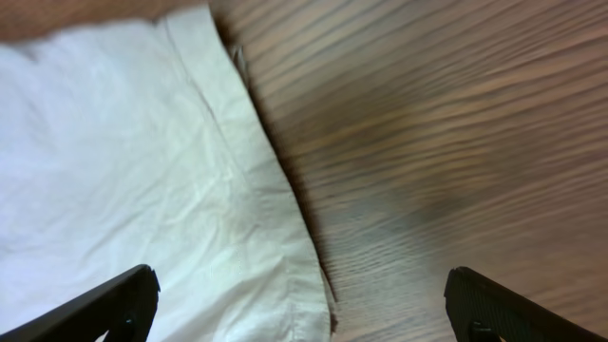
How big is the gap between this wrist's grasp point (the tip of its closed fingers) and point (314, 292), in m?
0.169

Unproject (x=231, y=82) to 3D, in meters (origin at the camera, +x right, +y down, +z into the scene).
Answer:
(-0.048, -0.060, 0.211)

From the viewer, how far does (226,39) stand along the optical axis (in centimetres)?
20.5

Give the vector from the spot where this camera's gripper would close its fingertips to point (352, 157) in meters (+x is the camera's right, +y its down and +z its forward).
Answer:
(0.036, -0.044, 0.121)

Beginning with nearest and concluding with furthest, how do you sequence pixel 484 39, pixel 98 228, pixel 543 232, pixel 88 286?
pixel 484 39 < pixel 543 232 < pixel 98 228 < pixel 88 286

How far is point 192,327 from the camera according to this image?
274mm

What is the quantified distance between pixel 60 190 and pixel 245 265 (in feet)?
0.554

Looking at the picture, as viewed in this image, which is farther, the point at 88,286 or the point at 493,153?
the point at 88,286

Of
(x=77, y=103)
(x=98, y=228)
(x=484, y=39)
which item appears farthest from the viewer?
(x=98, y=228)

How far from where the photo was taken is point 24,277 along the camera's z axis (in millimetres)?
291

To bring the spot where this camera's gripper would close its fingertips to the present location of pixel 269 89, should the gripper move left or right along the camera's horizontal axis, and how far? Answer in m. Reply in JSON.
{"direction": "left", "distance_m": 0.022}

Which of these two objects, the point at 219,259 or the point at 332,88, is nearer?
the point at 332,88

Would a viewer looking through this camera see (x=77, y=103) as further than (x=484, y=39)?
Yes

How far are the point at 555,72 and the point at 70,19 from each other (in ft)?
1.054

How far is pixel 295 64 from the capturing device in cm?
20.4

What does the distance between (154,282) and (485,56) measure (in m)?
0.211

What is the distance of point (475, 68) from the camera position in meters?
0.190

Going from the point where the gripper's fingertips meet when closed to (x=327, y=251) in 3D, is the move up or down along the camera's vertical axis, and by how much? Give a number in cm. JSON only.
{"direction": "down", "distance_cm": 2.8}

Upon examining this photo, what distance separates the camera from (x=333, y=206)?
228 millimetres

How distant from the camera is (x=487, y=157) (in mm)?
203

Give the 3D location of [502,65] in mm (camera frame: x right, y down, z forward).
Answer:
(123, -64, 187)

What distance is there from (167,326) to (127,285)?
0.782 feet

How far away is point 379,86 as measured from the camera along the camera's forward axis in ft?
0.657

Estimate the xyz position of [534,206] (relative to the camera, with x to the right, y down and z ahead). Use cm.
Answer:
(15.9, 2.5, 20.8)

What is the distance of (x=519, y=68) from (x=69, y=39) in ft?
0.995

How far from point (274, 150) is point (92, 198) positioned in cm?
16.2

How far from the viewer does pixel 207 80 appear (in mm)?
213
